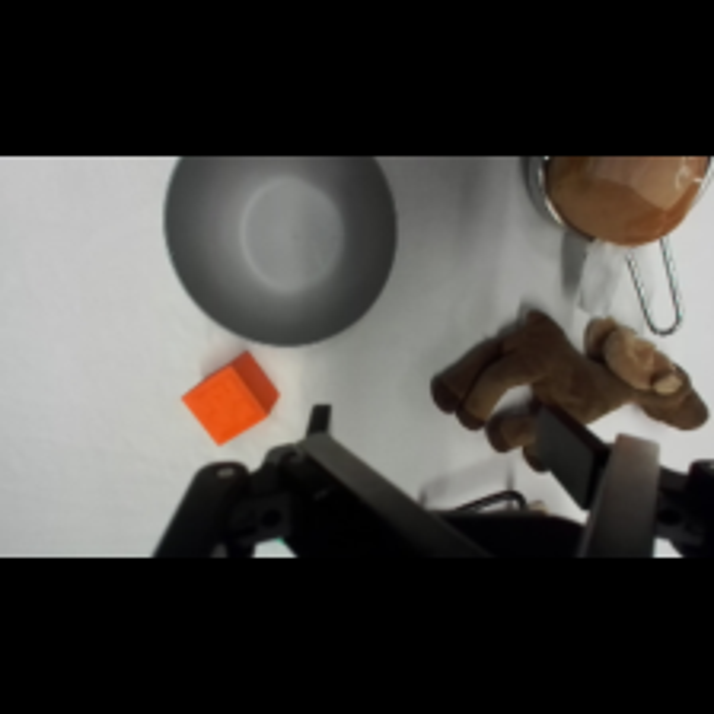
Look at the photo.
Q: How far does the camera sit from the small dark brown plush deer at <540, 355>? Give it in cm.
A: 32.8
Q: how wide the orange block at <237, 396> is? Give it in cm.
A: 6.6
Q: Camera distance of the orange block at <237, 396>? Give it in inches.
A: 13.0
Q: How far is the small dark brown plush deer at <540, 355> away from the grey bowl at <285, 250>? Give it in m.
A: 0.240
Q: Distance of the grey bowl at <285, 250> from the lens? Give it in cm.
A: 34.5
